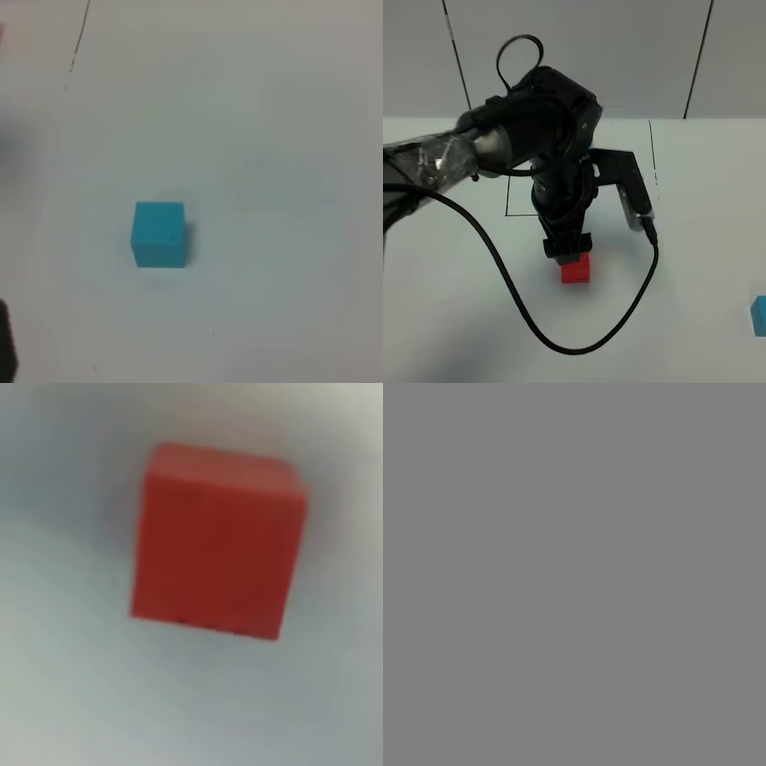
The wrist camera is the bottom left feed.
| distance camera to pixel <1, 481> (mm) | 209 |
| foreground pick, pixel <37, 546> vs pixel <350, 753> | pixel <37, 546> |
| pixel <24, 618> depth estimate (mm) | 238 |
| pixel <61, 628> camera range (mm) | 240 |
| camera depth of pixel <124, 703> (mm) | 258 |
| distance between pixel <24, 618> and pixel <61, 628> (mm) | 17 |
